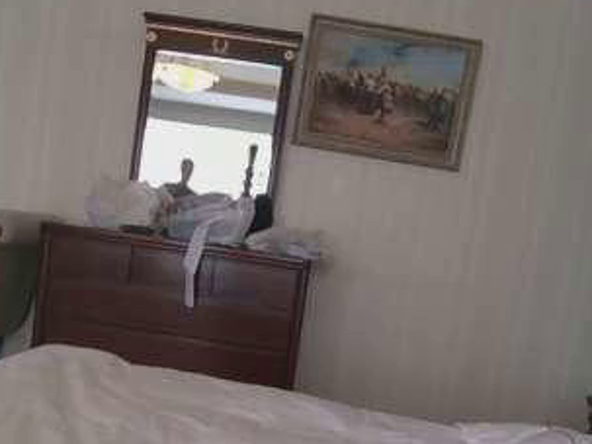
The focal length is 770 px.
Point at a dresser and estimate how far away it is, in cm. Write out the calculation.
Location: (176, 296)
Edges: (38, 278), (301, 323)
Apparent span = sqrt((301 - 38)**2 + (323 - 278)**2) = 267 px
Actual span ~ 116.0 cm
Depth = focal length * actual span / apparent span = 770 * 116.0 / 267 = 334.5 cm
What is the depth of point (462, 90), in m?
3.62
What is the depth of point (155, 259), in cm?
328.0
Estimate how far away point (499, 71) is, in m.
3.61
